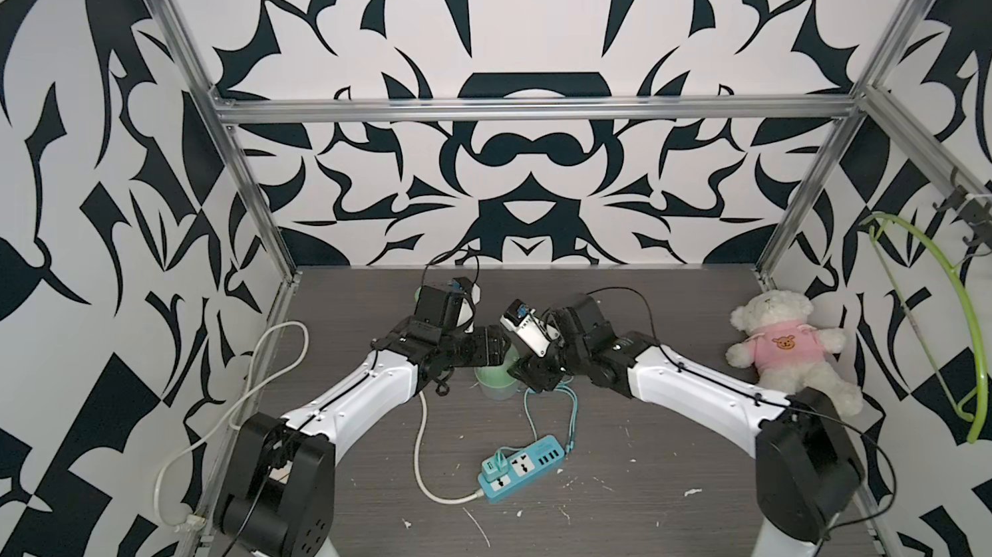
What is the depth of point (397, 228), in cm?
117.3
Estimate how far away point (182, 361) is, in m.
0.88
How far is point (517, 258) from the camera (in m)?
1.24
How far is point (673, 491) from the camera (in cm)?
88.1
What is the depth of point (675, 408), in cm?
59.5
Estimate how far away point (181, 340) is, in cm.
87.5
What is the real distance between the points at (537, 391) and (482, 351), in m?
0.11
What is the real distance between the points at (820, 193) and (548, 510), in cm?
86.6
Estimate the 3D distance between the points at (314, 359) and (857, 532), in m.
1.04
